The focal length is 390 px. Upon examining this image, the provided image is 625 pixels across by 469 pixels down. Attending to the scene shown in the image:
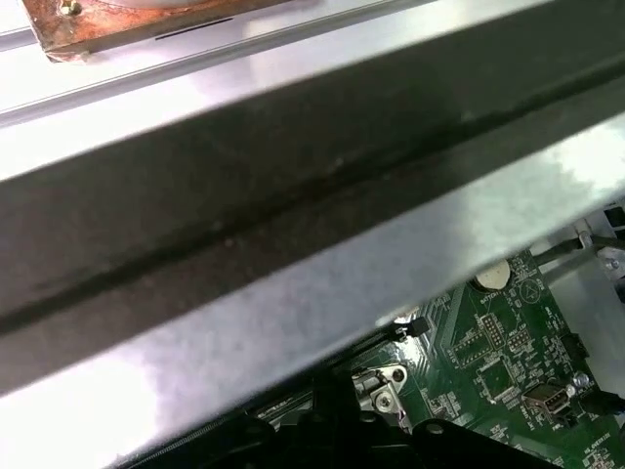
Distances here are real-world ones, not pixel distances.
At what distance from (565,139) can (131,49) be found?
225mm

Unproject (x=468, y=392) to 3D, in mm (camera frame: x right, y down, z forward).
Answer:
(75, 73, 183)

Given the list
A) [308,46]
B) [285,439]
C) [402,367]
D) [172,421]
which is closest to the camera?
[172,421]

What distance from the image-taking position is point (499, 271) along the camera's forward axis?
19.1cm

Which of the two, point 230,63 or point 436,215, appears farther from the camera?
point 230,63

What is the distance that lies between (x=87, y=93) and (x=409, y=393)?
8.49 inches

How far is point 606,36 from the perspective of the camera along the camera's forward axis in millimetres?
35

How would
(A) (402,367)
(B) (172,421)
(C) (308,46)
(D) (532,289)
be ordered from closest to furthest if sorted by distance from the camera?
(B) (172,421) → (A) (402,367) → (D) (532,289) → (C) (308,46)

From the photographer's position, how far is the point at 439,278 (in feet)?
0.095

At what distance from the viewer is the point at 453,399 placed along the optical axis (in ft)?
0.594

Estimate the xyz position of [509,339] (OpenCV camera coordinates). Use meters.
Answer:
(0.099, 0.051, 0.192)

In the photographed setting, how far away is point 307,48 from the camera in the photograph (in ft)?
0.733

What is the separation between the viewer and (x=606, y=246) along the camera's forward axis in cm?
22.5

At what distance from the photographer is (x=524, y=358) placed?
192mm

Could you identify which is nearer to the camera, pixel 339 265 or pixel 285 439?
pixel 339 265

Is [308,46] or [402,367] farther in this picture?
[308,46]

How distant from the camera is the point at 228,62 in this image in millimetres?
213

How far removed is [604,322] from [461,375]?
0.105 meters

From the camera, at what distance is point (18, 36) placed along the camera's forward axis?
192 millimetres

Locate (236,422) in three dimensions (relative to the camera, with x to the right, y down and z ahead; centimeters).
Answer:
(-1.8, 4.5, 9.5)

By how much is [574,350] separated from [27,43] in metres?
0.317

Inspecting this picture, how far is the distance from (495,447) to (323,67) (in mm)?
202
